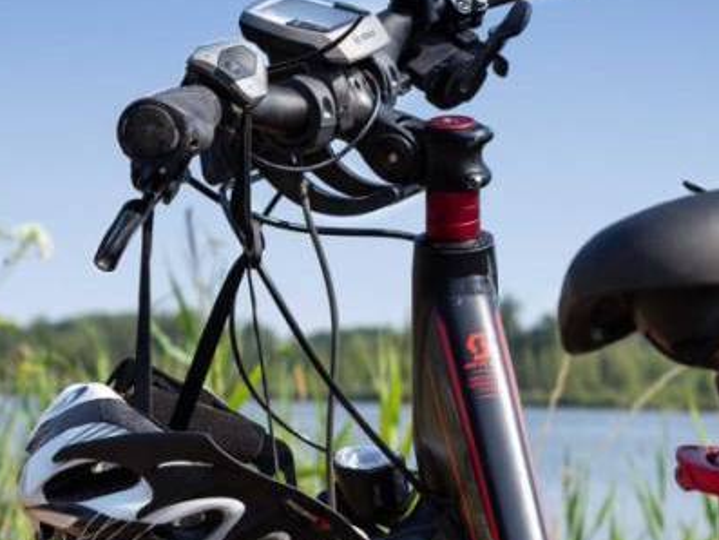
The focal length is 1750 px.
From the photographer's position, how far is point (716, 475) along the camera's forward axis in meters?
1.53

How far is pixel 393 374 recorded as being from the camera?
3410 mm

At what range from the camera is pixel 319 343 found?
3.62 m

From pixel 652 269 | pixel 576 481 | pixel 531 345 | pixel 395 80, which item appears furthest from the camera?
pixel 576 481

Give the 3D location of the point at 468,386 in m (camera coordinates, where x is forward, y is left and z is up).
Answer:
(1.52, -0.09, -0.10)

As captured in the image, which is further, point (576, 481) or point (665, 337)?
point (576, 481)

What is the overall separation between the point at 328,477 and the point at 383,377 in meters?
2.04

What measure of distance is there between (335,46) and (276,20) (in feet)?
0.19

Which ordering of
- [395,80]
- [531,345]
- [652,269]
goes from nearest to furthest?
[652,269] → [395,80] → [531,345]

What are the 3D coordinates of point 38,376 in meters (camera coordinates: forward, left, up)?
(3.86, 0.71, -0.24)

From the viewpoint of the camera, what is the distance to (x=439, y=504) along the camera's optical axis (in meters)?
1.57

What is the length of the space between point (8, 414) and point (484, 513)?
8.14 feet

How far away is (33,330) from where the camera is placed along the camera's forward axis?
13.5 feet

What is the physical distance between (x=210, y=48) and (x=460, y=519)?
46 cm

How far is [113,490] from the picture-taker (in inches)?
57.4

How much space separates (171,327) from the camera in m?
3.64

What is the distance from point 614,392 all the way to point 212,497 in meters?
2.42

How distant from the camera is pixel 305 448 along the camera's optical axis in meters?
3.52

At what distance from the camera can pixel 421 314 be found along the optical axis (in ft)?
5.10

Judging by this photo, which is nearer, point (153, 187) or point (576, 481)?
point (153, 187)

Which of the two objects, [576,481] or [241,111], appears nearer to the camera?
[241,111]

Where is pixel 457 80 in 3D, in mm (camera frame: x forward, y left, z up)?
(1707, -94, 183)

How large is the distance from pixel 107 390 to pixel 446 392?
30cm
